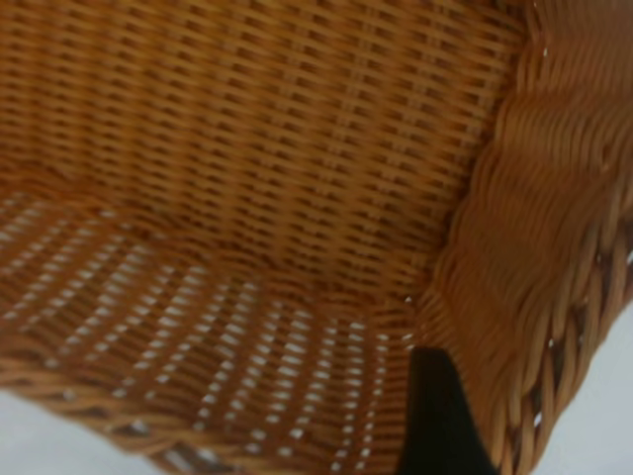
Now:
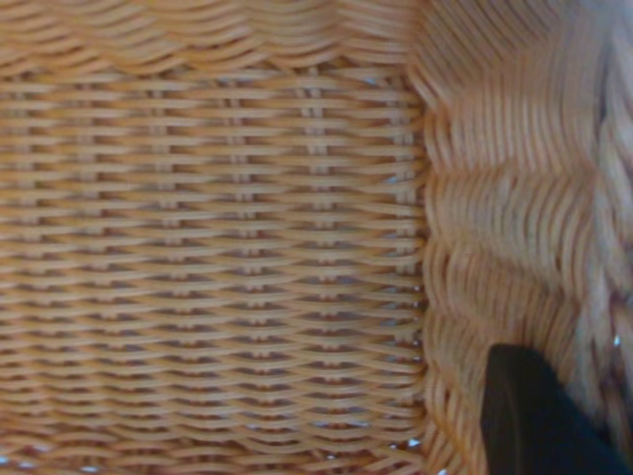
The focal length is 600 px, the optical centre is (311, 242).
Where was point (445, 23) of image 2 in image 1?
out of view
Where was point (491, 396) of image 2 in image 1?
on the gripper
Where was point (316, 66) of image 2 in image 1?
out of view
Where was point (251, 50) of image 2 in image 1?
out of view
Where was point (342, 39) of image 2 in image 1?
out of view
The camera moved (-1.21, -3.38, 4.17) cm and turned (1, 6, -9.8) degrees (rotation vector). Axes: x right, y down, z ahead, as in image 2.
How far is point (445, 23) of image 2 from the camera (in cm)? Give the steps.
Same point in image 1: out of view, so can't triangulate
Depth ≈ 14.4 cm
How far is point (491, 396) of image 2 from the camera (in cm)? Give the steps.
Same point in image 1: it moves with the camera, so can't triangulate
Depth ≈ 12.1 cm
